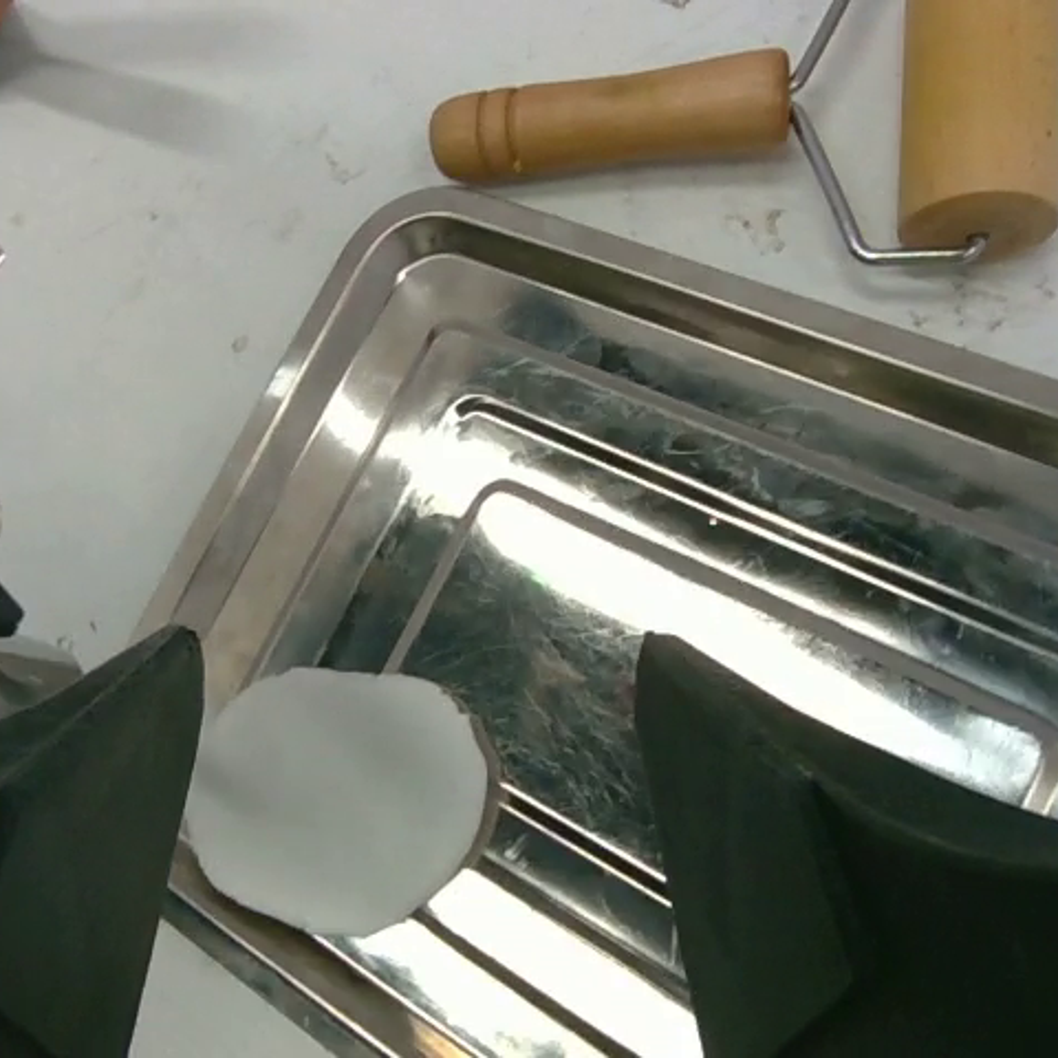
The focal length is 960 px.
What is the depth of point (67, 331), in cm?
38.7
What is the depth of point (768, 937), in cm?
8.9
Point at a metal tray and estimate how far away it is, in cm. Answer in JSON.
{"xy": [589, 446], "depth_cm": 30.4}
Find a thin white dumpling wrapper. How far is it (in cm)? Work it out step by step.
Pixel: (342, 787)
Opposite edges: (313, 933), (370, 675)
Apparent size = √((370 - 313)² + (933 - 675)²) = 264 px
Physical size ≈ 8.0 cm
Depth = focal length × physical size / apparent size = 960 × 8.0 / 264 = 29.1 cm
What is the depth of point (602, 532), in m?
0.296
